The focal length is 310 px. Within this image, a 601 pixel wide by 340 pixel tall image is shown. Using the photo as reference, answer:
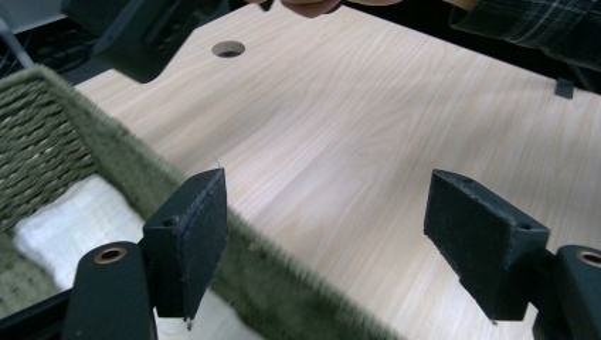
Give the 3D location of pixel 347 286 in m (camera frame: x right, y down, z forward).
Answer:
(0.038, 0.095, 0.250)

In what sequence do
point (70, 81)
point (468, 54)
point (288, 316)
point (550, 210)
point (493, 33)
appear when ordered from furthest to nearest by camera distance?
point (70, 81) → point (468, 54) → point (550, 210) → point (493, 33) → point (288, 316)

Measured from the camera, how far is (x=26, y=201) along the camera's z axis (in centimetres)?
26.1

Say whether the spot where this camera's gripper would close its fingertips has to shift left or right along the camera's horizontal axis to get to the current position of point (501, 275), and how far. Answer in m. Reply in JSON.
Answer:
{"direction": "right", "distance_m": 0.036}

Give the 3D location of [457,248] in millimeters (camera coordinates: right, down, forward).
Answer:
(43, 22, 85)

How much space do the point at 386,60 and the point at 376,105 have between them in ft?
0.37

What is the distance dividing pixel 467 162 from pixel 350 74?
0.641ft

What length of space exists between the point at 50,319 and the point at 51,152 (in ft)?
0.85

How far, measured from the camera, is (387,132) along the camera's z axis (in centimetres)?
36.5

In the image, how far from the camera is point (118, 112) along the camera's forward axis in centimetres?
36.3

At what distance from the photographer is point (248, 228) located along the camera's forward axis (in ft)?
0.48

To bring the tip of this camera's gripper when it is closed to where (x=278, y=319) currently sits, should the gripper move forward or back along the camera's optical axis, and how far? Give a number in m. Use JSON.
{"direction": "forward", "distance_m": 0.075}

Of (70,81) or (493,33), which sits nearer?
(493,33)

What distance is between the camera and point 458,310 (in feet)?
0.80

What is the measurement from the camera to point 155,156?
170 millimetres

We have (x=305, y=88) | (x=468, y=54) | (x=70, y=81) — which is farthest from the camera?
(x=70, y=81)

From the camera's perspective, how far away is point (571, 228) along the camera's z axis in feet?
0.97

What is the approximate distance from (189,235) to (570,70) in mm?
600

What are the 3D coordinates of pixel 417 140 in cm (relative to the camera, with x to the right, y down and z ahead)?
(13.6, -3.4, 35.8)

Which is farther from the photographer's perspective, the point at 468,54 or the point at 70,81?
the point at 70,81

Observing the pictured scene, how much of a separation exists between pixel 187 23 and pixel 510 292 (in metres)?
0.18

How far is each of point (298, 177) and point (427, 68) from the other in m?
0.28

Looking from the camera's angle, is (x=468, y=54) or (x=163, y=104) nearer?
(x=163, y=104)

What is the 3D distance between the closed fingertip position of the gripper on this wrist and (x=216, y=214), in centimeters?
4.3

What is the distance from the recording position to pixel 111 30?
5.99 inches

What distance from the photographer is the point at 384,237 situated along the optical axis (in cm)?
27.9

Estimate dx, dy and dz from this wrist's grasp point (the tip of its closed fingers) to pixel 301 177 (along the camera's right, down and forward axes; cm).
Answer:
(-0.9, 0.0, 20.3)
